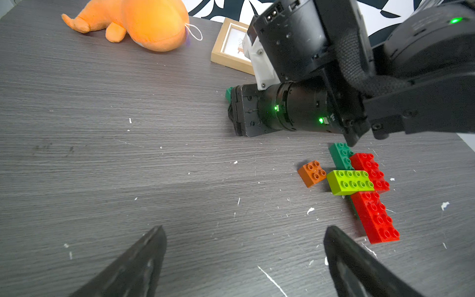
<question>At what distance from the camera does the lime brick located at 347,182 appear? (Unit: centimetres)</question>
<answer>25.3cm.</answer>
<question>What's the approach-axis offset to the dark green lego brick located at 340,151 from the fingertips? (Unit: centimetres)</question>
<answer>21.0cm.</answer>
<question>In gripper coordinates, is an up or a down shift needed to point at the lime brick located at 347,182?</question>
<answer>Down.</answer>
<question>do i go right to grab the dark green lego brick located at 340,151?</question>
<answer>Yes.</answer>
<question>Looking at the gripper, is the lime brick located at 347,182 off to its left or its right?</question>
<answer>Right.</answer>
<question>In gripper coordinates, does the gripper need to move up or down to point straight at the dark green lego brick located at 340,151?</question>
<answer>Down.</answer>
